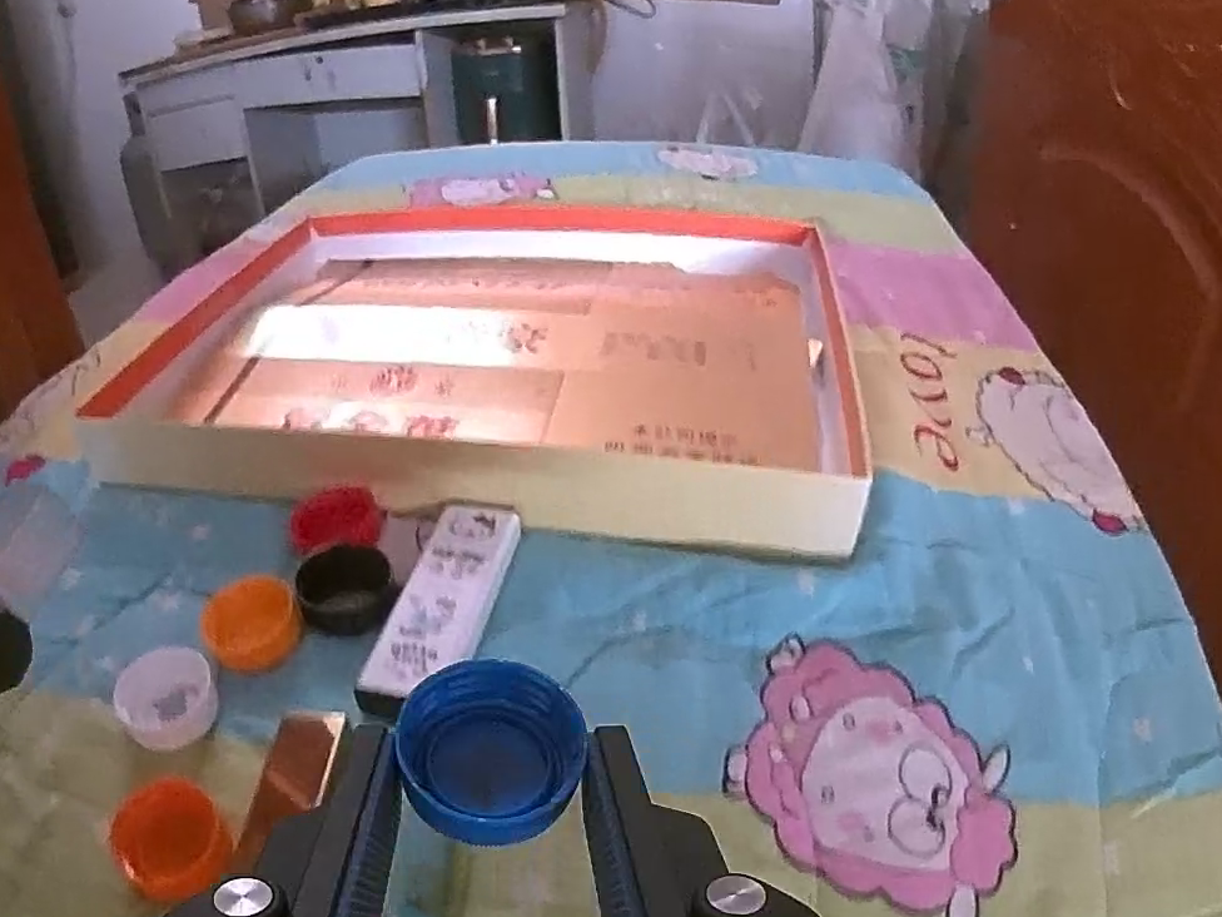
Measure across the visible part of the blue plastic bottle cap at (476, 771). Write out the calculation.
Physical size: about 3.0 cm
Edges: (445, 835), (529, 667)
Size in pixels = sqrt((529 - 445)^2 + (835 - 667)^2) = 188 px
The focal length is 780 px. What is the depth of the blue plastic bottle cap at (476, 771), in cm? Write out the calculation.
Depth = focal length * physical size / size in pixels = 780 * 3.0 / 188 = 12.4 cm
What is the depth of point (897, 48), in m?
1.064
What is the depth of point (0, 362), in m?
0.352
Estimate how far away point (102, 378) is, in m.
0.369
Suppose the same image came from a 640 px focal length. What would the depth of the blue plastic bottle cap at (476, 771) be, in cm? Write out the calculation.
Depth = focal length * physical size / size in pixels = 640 * 3.0 / 188 = 10.2 cm
